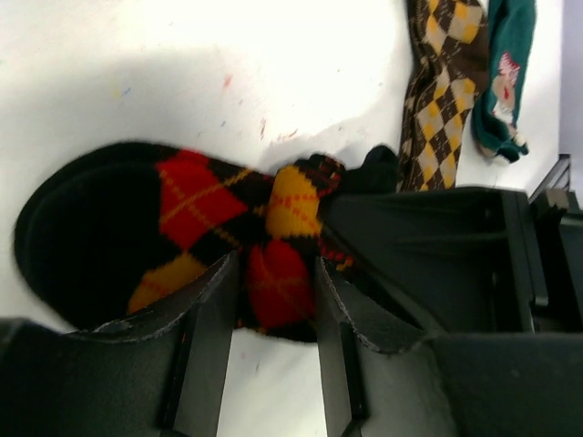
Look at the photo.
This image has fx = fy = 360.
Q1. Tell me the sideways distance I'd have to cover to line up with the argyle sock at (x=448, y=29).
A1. Roughly 115 millimetres right.

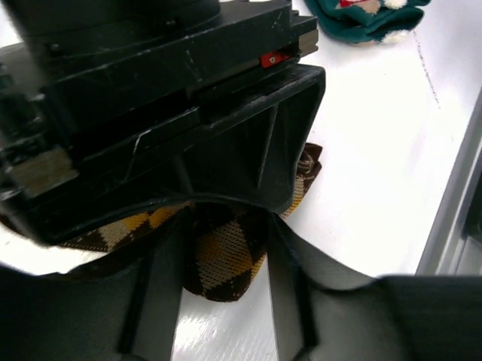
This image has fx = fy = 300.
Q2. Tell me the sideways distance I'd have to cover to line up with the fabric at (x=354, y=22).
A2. Roughly 84 millimetres right.

